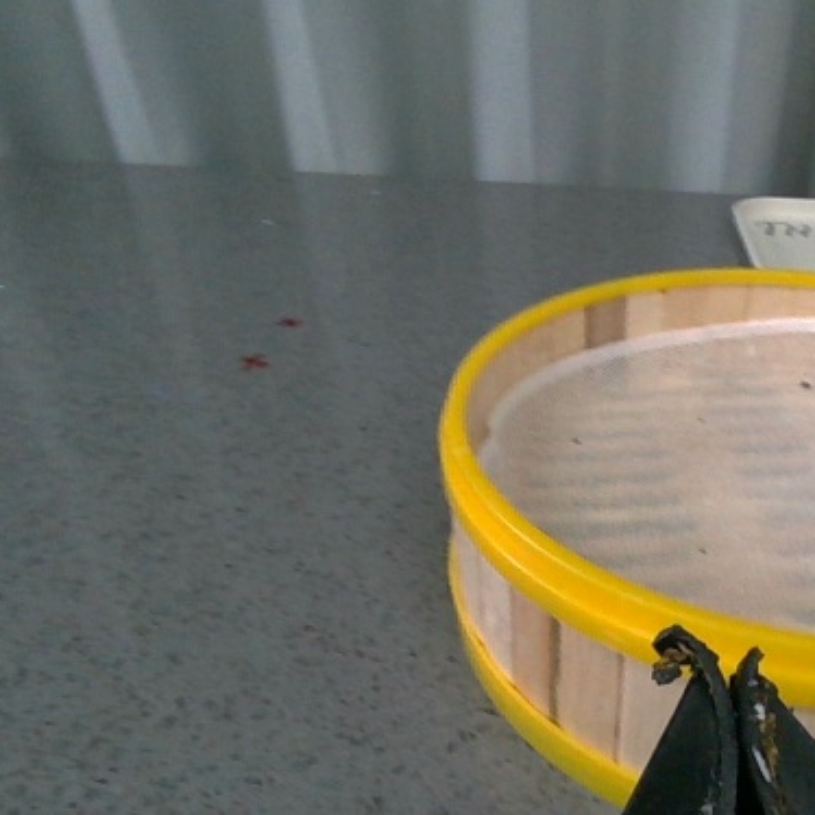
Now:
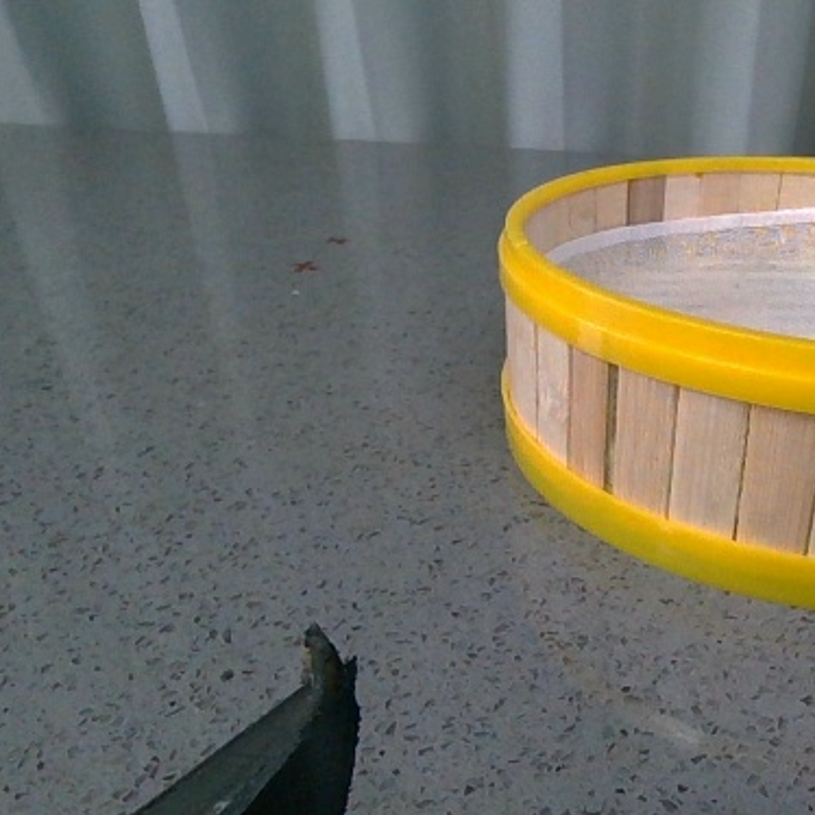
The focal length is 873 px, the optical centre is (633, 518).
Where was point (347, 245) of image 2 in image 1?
[300, 328]
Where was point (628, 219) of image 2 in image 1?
[587, 342]
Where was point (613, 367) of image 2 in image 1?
[555, 620]
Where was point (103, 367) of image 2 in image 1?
[33, 517]
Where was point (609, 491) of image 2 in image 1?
[556, 723]
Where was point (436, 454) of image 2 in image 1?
[381, 639]
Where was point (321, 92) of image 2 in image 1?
[278, 123]
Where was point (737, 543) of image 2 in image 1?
hidden
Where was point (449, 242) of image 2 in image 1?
[408, 323]
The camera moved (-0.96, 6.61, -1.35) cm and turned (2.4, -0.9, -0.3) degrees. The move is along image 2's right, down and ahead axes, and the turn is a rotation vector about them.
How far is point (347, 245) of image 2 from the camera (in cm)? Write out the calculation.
Same point in image 1: (300, 328)
Lens distortion: small
Without the rotation = (300, 328) rotated by (-2.4, 0.9, 0.3) degrees = (319, 365)
Parallax in y = 365 - 245 = 120 px
Pixels from centre = 365 - 518 = -153 px
Depth = (focal length × move down - pixels from centre × move ahead) / parallax = (873 × 6.61 - (-153) × (-1.35)) / 120 = (5770.53 - 206.55) / 120 = 5563.98 / 120 = 46.4 cm
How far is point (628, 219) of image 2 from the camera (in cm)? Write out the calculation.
Same point in image 1: (587, 342)
Lens distortion: small
Without the rotation = (587, 342) rotated by (-2.4, 0.9, 0.3) degrees = (602, 380)
Parallax in y = 380 - 219 = 161 px
Pixels from centre = 380 - 518 = -138 px
Depth = (focal length × move down - pixels from centre × move ahead) / parallax = (873 × 6.61 - (-138) × (-1.35)) / 161 = (5770.53 - 186.3) / 161 = 5584.23 / 161 = 34.7 cm
